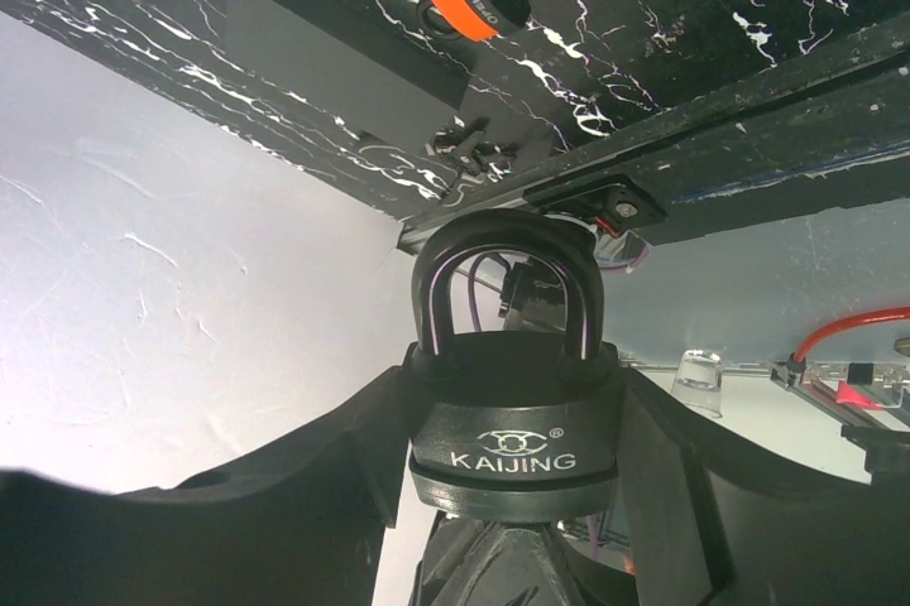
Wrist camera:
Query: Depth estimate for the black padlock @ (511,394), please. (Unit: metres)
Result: Around 0.121 metres.
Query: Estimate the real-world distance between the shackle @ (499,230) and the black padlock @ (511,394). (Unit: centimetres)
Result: They're about 3.7 centimetres apart.
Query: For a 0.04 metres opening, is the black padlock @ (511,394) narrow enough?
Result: No
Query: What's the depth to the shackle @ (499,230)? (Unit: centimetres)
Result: Roughly 10.6 centimetres from the viewpoint.
